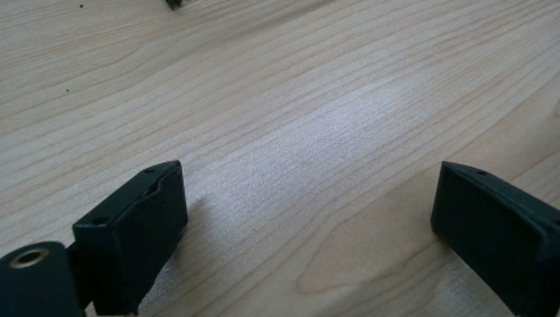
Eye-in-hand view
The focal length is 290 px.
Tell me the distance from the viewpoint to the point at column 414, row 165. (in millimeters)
110
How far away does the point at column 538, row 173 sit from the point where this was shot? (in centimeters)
10.8
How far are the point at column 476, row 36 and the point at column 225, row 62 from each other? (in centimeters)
12.6
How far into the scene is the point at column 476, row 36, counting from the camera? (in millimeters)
144
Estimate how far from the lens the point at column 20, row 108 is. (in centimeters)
12.3
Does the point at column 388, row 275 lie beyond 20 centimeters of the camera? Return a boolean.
False
